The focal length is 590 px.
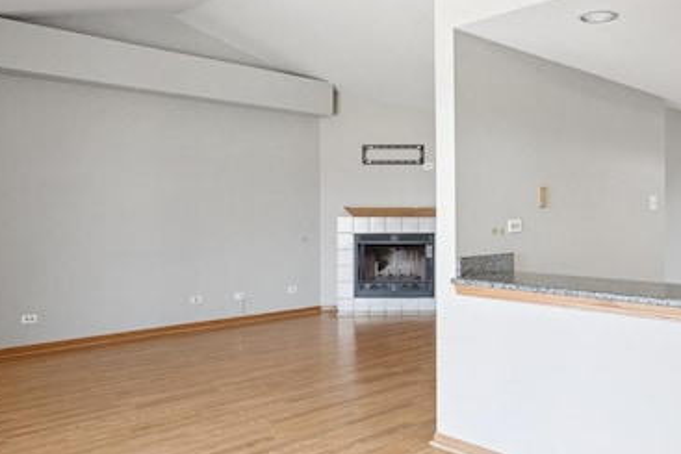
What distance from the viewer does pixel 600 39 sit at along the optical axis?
2.93 metres

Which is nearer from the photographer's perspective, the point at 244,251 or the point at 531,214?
the point at 531,214

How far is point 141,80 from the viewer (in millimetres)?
5859

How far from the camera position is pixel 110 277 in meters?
6.01

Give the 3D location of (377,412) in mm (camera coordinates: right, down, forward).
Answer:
(244, 1133, 3625)

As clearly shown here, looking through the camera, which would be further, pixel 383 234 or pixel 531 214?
pixel 383 234

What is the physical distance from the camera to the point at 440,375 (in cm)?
309

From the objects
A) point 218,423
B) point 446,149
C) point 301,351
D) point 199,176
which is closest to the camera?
point 446,149

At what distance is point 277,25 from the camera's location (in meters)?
5.89

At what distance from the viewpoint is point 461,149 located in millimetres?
2925

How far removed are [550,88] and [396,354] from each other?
2.68 metres

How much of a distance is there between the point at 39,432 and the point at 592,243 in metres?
3.50

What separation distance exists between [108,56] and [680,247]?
18.9 feet

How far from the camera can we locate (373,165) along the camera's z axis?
7420mm

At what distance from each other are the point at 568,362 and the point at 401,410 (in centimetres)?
143

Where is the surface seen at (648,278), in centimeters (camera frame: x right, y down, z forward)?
(242, 41, 430)

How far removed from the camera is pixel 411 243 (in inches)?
287

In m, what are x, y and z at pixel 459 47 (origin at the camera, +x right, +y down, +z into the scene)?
(0.62, -0.93, 2.94)

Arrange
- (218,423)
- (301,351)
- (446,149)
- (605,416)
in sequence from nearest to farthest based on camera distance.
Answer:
(605,416)
(446,149)
(218,423)
(301,351)

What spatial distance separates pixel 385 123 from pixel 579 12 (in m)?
4.88

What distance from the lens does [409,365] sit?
15.4 feet

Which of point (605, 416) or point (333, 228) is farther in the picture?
point (333, 228)

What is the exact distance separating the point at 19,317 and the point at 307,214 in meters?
3.01
